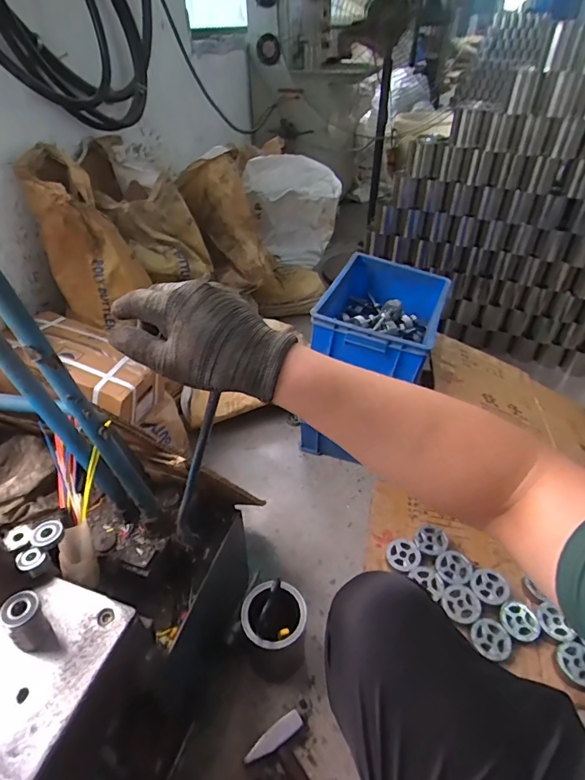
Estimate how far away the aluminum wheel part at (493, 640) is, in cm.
90.7
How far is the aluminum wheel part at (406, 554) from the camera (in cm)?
104.1
